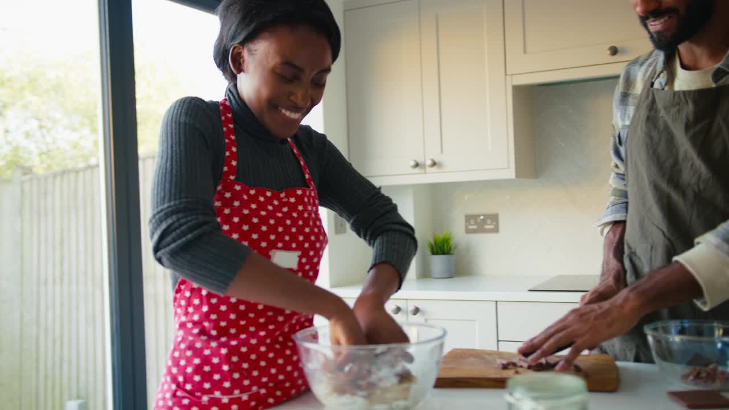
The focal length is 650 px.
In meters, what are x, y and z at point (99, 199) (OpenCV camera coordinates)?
(-0.83, -0.02, 2.05)

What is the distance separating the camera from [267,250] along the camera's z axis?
3.44ft

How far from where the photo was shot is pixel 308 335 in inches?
36.8

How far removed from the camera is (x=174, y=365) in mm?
991

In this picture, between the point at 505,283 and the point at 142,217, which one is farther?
the point at 505,283

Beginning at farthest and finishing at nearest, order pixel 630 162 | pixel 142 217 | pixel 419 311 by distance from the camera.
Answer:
pixel 419 311, pixel 142 217, pixel 630 162

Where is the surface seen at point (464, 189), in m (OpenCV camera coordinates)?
(0.47, -0.07, 3.07)

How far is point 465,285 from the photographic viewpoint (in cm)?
267

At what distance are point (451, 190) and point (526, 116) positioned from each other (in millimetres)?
512

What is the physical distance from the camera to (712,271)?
39.4 inches

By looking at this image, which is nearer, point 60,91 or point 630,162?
point 630,162

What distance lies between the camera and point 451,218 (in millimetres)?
3107

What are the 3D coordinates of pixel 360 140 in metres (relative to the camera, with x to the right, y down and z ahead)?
(-0.02, -0.29, 2.91)

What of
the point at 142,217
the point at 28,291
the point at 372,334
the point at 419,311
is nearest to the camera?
the point at 372,334

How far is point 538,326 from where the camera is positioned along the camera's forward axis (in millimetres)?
2340

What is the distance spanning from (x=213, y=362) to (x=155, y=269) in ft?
4.47

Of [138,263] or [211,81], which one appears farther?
[211,81]

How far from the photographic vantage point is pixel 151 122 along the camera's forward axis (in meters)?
2.23

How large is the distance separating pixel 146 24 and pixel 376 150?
1.09m

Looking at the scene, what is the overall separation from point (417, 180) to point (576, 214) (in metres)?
0.72

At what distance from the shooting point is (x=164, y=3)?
92.2 inches

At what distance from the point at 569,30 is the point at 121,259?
72.1 inches

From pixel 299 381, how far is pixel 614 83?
2.24m
